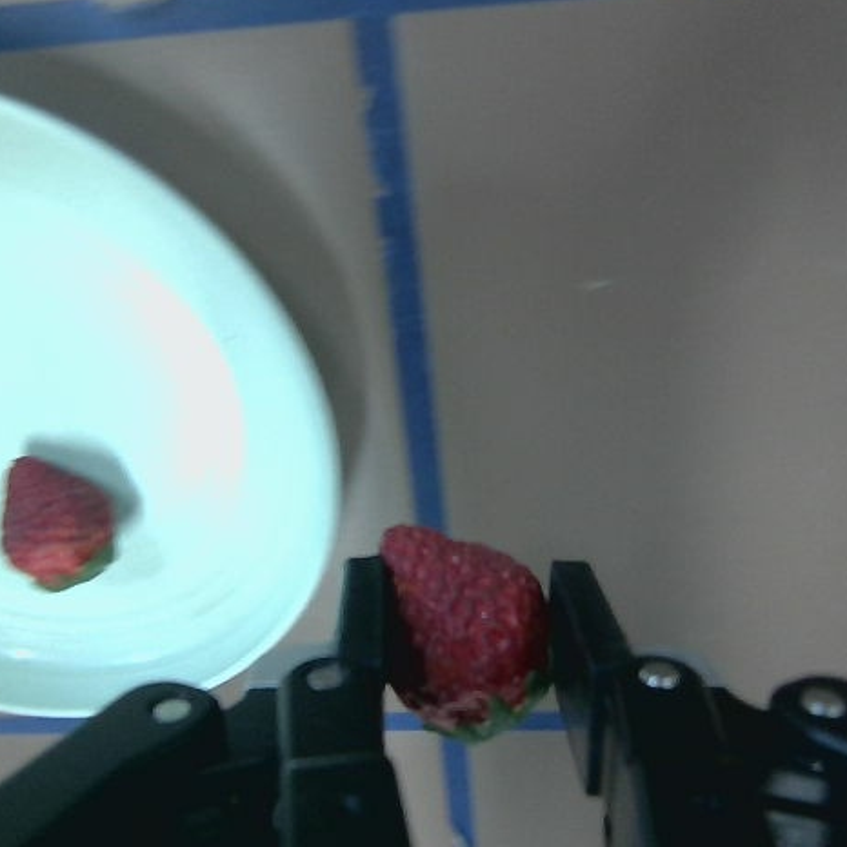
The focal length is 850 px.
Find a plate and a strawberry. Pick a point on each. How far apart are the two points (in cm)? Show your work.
Plate: at (20, 297), depth ≈ 22.2 cm
Strawberry: at (469, 666), depth ≈ 13.5 cm
Offset in the image plane ≈ 13.1 cm
Depth offset = 22.2 - 13.5 = 8.7 cm
Total distance = sqrt(offset in the image plane^2 + depth offset^2) = sqrt(13.1^2 + 8.7^2) = 15.7 cm
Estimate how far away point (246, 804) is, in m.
0.104
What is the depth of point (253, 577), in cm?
25.4
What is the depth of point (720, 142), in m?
0.200
